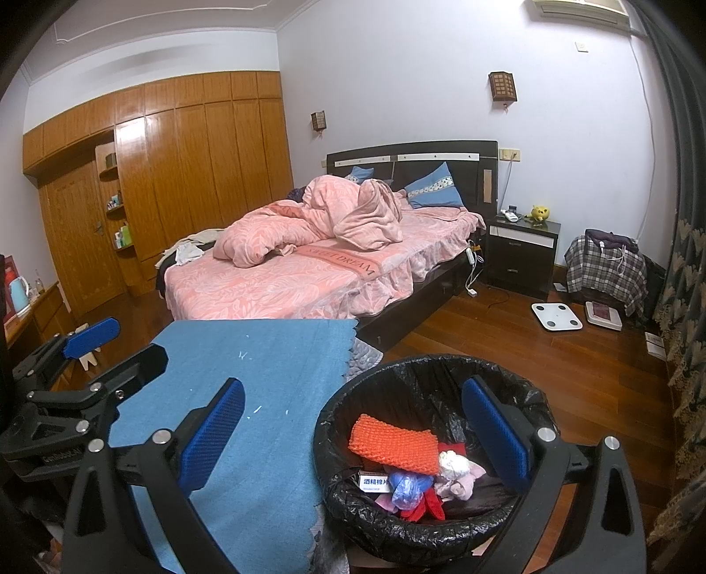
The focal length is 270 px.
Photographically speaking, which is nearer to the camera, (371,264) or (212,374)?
(212,374)

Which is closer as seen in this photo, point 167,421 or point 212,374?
point 167,421

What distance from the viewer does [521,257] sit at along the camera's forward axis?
1499mm

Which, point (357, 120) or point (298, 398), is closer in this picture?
point (298, 398)

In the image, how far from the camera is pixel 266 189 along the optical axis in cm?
336.6

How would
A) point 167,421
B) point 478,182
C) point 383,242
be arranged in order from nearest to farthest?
1. point 167,421
2. point 383,242
3. point 478,182

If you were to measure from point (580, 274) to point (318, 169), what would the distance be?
3.035 meters

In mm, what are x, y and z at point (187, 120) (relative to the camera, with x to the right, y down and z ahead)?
(-1966, -2151, 2218)

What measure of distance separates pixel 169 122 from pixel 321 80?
6.172 feet

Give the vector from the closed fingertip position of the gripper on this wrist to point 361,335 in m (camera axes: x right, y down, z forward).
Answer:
(0.032, 0.096, 0.951)

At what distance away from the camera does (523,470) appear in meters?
0.064

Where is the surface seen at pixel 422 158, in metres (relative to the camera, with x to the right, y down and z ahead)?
(0.600, -1.237, 2.051)

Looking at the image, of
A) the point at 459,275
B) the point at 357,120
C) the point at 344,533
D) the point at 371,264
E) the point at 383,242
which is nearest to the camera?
the point at 344,533

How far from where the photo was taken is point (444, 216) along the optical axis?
1.720 metres

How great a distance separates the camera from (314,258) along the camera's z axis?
1232 mm

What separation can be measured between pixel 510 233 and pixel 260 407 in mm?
1709

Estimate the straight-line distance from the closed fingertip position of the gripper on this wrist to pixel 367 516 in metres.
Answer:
0.208

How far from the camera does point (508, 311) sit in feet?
4.789

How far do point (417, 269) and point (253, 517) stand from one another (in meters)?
1.240

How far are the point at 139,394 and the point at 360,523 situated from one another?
54.5cm

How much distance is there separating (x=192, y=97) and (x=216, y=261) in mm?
2610

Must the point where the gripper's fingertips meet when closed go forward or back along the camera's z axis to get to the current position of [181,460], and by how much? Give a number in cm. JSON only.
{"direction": "back", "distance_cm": 6.3}

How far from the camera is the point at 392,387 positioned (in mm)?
455

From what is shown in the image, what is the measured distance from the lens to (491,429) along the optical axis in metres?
0.091

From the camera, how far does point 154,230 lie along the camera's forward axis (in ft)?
7.996

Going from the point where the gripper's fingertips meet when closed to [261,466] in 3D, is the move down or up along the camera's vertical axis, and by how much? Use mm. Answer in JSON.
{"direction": "down", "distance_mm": 196}

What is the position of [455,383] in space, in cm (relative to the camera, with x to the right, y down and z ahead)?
(18.7, 14.9, 45.6)
